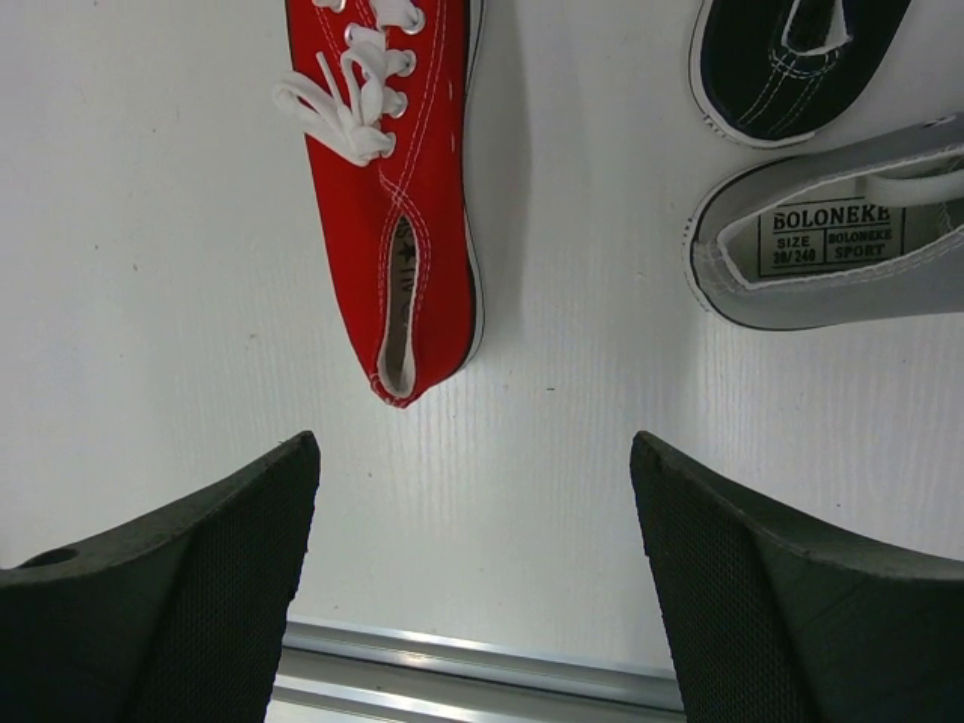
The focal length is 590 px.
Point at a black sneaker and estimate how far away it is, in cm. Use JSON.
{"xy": [777, 67], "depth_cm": 16.5}
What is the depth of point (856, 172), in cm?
17.6
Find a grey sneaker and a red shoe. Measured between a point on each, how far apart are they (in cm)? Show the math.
Grey sneaker: at (845, 234), depth ≈ 22.1 cm
Red shoe: at (377, 86), depth ≈ 21.6 cm
Gap across the image ≈ 18.5 cm
Depth gap = 22.1 - 21.6 = 0.5 cm
Total distance = √(gap across the image² + depth gap²) = √(18.5² + 0.5²) = 18.5 cm
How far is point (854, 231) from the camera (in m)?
0.220
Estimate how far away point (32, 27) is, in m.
0.320
